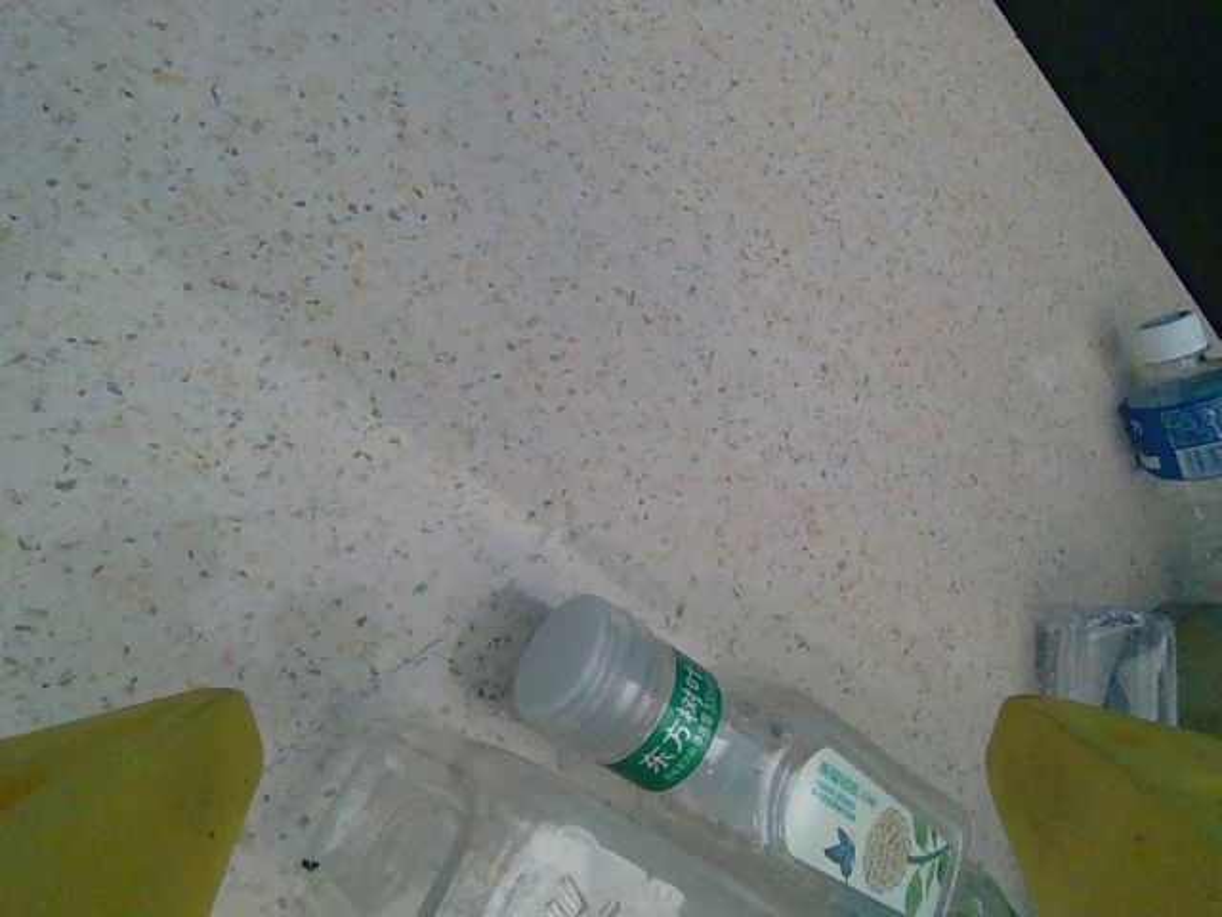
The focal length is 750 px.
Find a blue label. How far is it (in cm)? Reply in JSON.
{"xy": [1177, 438], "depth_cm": 41.5}
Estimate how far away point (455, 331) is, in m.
0.23
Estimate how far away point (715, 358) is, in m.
0.29
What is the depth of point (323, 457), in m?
0.21
